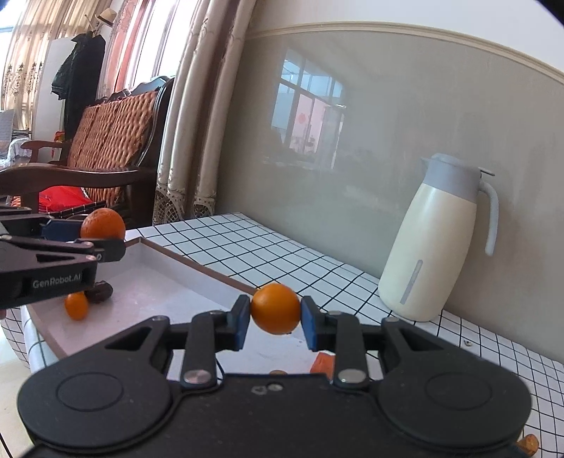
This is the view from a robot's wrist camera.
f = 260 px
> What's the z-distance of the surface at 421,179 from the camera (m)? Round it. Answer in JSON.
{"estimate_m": 0.46}
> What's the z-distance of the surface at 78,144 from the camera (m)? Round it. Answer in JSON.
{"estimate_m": 1.44}
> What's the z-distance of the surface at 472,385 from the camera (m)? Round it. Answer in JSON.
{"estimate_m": 0.04}
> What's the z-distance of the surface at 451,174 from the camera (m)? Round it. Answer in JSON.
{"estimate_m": 0.33}
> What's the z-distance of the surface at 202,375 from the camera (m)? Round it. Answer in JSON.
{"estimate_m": 0.06}
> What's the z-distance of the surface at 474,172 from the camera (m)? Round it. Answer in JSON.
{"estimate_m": 0.31}
